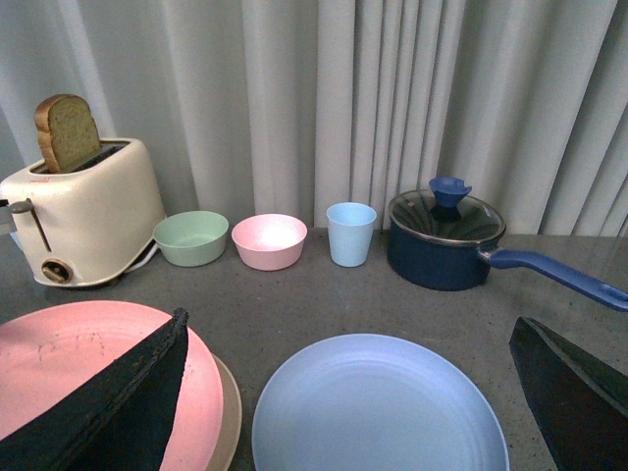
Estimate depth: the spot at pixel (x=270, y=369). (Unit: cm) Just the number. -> 44.1
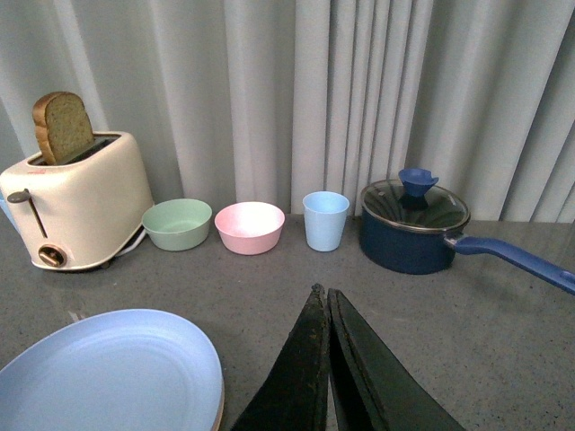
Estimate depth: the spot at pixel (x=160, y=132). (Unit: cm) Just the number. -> 67.7
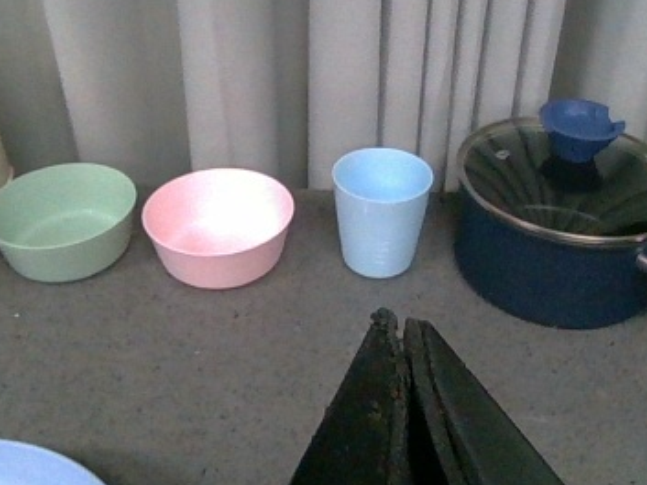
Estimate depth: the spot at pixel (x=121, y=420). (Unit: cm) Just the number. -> 46.9
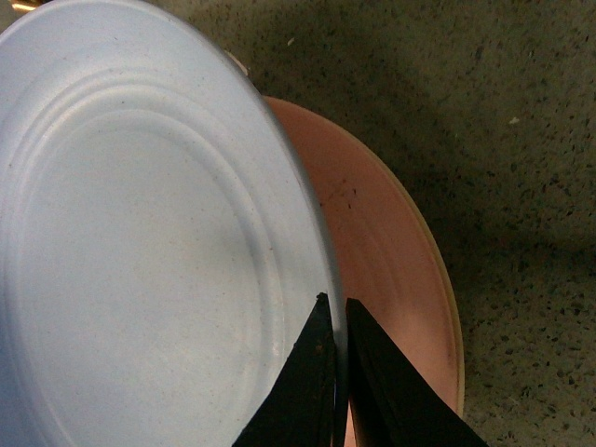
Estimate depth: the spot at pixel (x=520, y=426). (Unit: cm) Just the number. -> 13.6
